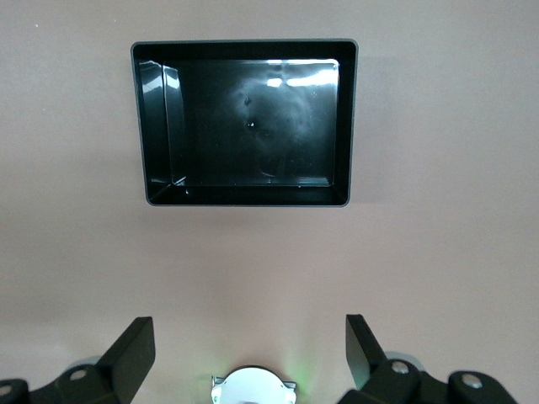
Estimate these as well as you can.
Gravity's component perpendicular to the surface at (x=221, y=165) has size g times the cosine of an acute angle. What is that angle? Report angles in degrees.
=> About 0°
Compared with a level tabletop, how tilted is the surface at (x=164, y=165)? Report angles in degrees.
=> About 84°
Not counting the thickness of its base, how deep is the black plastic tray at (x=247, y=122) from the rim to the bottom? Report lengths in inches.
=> About 3 inches
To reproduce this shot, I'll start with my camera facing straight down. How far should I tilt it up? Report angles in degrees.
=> About 16°
